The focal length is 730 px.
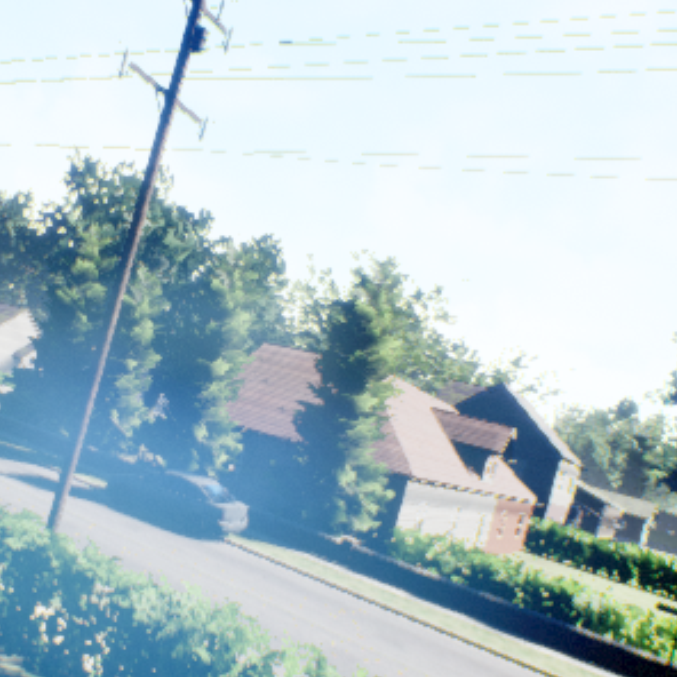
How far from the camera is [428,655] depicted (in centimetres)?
1683

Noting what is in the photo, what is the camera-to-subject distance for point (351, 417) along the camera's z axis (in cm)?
2718

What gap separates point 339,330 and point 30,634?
63.4ft

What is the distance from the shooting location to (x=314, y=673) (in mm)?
7801

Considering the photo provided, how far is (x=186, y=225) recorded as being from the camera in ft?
126

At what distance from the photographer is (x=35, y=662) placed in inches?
344

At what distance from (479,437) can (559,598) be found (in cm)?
1728

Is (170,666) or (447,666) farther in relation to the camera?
(447,666)

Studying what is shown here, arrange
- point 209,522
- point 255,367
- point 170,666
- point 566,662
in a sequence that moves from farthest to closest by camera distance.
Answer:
point 255,367
point 209,522
point 566,662
point 170,666

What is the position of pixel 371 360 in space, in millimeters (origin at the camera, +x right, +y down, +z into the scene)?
(956, 839, 26500)

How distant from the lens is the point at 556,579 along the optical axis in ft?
75.0

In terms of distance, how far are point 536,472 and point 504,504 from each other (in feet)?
46.3

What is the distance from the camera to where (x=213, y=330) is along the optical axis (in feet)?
96.2

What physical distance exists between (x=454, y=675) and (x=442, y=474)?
1696 centimetres

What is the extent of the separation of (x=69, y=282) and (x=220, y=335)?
951 cm

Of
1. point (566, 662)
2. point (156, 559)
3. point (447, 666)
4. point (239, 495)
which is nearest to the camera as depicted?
point (447, 666)

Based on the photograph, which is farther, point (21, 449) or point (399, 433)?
point (399, 433)

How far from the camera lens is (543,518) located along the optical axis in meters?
56.3

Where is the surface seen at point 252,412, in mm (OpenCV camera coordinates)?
(-3958, 3378, 32418)

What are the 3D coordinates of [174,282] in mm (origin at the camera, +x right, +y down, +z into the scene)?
(-8556, -2840, 37084)

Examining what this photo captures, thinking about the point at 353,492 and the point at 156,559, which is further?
the point at 353,492

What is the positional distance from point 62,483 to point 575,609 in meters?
16.7

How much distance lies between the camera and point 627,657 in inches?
831
